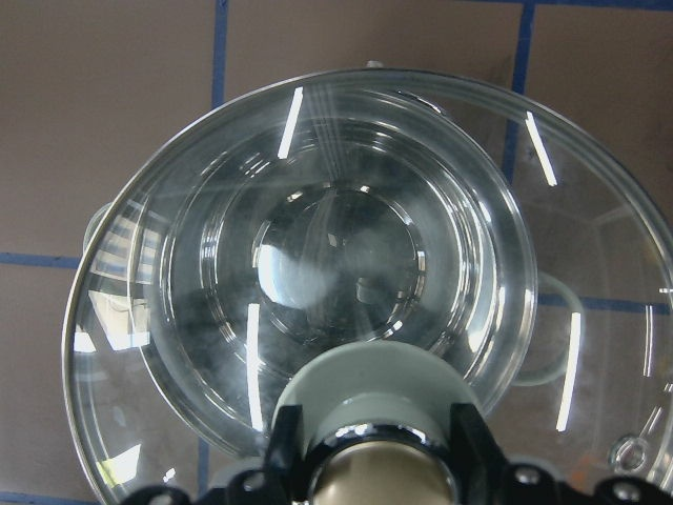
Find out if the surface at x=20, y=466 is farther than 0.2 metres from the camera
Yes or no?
yes
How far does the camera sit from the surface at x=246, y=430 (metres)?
approx. 0.247 metres
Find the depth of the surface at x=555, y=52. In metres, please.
approx. 0.372 metres
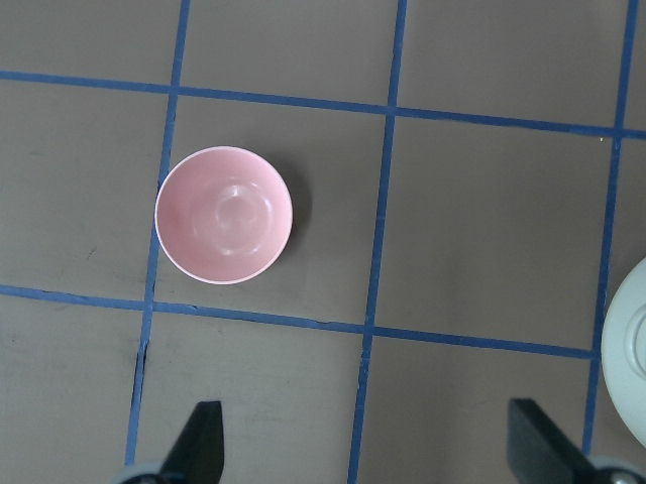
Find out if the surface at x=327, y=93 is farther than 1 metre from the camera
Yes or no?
no
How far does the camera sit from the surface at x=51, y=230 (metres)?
approx. 0.516 metres
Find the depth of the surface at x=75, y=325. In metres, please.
approx. 0.512 metres
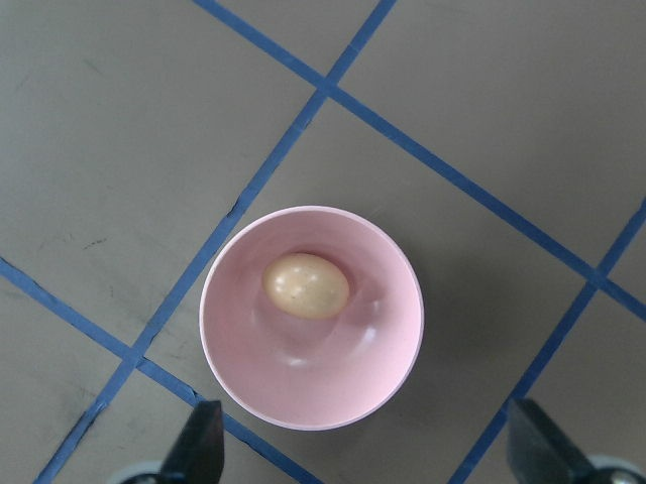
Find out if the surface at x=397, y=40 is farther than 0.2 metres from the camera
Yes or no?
yes
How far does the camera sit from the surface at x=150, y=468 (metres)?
approx. 0.330 metres
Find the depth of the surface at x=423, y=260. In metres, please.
approx. 0.336 metres
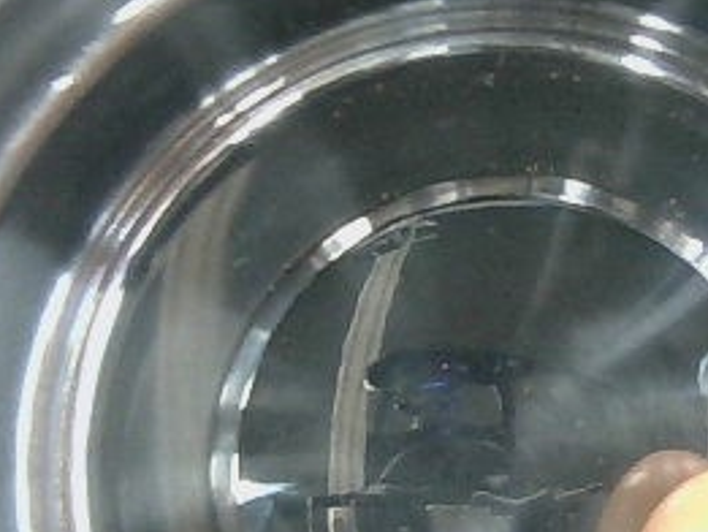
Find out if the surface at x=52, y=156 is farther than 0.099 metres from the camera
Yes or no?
yes
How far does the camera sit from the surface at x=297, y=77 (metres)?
approx. 0.269 metres
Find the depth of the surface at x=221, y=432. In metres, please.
approx. 0.300 metres
